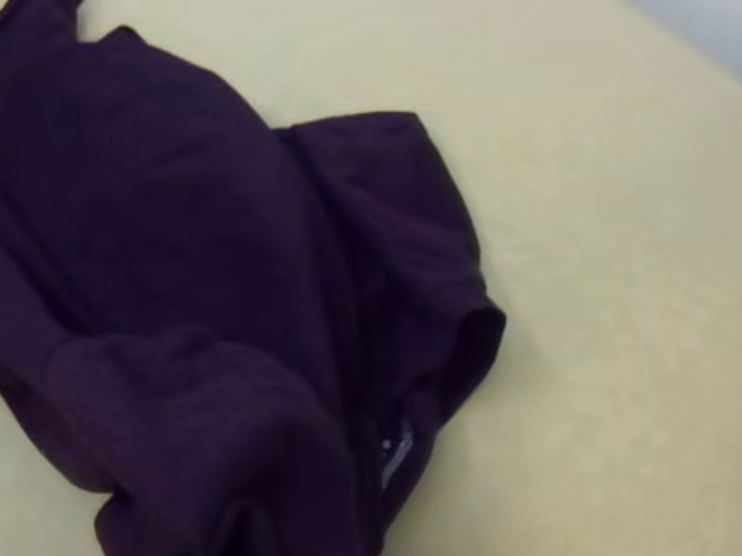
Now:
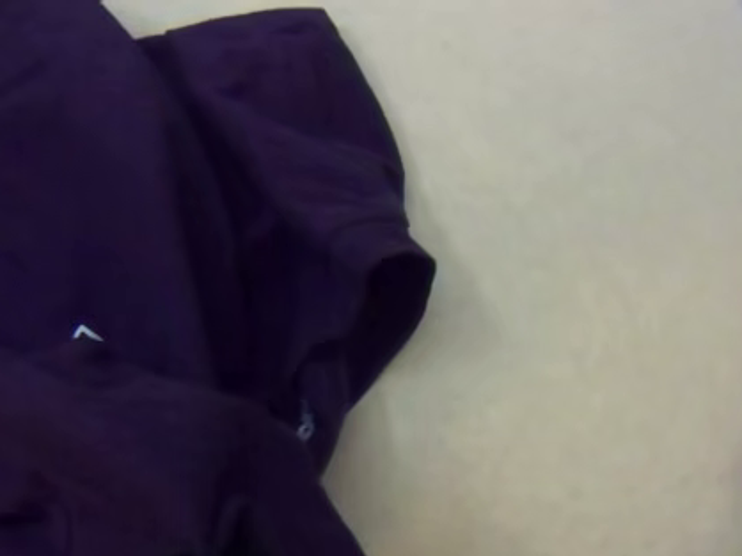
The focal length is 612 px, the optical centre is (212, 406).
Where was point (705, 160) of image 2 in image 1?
[720, 234]
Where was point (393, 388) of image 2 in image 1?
[471, 415]
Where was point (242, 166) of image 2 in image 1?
[357, 237]
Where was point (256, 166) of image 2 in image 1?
[369, 237]
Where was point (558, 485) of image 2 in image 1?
[599, 495]
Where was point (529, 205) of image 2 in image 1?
[576, 274]
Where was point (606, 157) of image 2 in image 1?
[637, 234]
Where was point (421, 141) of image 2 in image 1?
[491, 222]
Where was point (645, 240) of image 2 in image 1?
[668, 301]
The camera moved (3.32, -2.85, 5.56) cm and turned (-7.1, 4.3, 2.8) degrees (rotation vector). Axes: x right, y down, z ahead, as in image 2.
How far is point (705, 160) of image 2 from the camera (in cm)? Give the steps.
In image 1: (720, 234)
Lens distortion: too large to triangulate
Depth by eye ≈ 21.6 cm
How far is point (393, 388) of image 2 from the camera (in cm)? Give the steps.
In image 1: (471, 415)
Lens distortion: too large to triangulate
Depth by eye ≈ 22.2 cm
